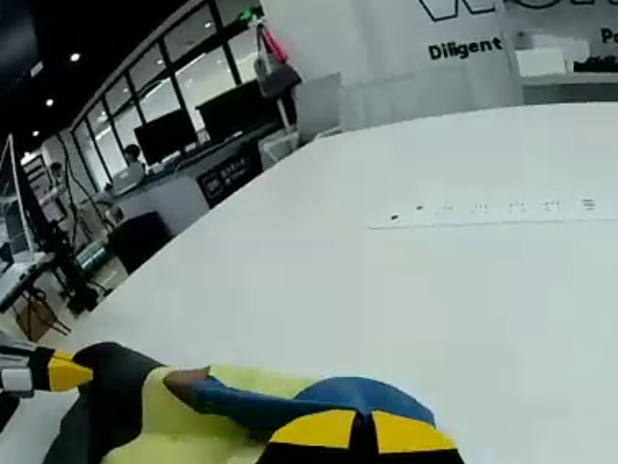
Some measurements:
In the actual world, the point at (484, 68) is how far from the point at (266, 320) (inches)? Reply in plain English. About 96.9 in, straight-line.
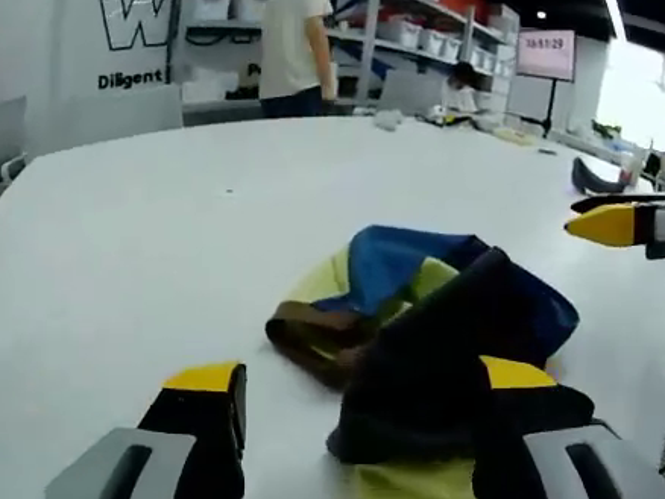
In the actual world, the point at (319, 481) is how far from the point at (363, 3) (inches)? Reply in plain English. About 136.2 in, straight-line.
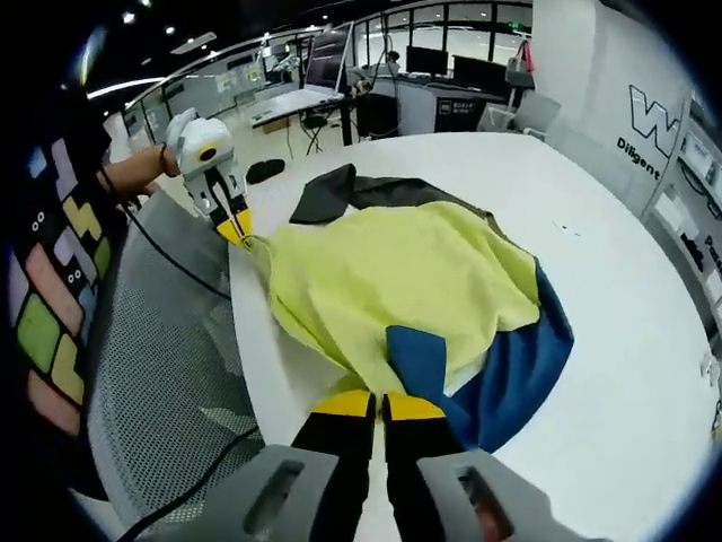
In the actual world, the point at (499, 272) is how far from the point at (316, 208) (inches)? Reply in plain English. About 11.8 in, straight-line.
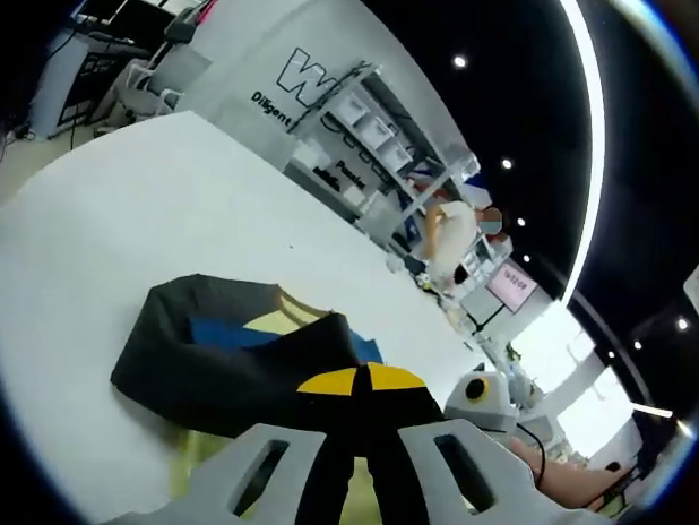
In the actual world, the point at (382, 145) is how far from the point at (307, 140) (inches)? Reply in plain English. About 30.3 in, straight-line.
